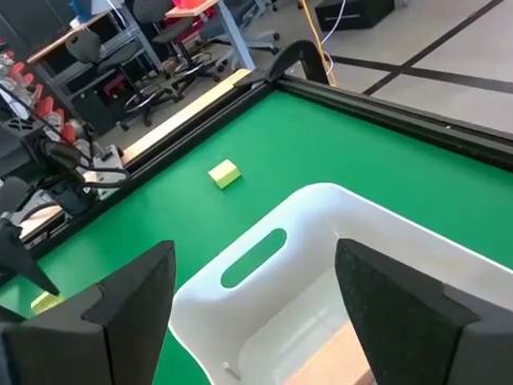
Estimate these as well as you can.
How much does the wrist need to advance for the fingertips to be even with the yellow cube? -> about 309mm
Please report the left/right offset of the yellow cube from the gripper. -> left by 8mm
